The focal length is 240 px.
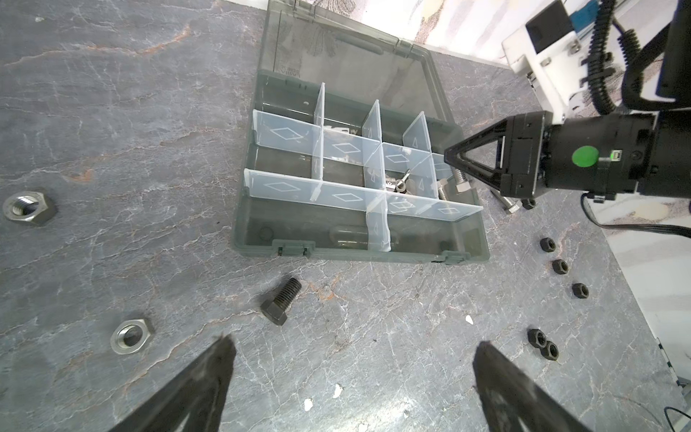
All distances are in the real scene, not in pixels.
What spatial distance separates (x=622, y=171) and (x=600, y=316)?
1.259 ft

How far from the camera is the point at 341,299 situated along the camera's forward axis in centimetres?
27.0

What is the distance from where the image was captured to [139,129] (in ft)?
0.836

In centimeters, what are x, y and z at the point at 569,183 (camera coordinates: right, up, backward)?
(18.0, 2.3, -20.1)

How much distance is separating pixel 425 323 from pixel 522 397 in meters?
0.248

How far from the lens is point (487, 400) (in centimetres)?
8.2

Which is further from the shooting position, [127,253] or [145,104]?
[145,104]

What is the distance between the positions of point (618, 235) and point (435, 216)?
535mm

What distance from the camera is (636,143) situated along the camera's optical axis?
6.65 inches

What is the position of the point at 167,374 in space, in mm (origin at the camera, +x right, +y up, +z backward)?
(-154, -125, -200)

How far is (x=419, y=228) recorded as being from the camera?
0.338 m

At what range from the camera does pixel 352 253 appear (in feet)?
0.788

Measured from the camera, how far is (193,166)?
26.2 centimetres

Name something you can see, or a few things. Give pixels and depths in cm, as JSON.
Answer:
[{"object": "black screw", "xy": [279, 303], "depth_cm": 23.0}, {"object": "table", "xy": [112, 112], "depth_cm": 25.1}]

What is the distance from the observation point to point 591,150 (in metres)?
0.183

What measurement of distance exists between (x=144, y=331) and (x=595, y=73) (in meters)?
0.410
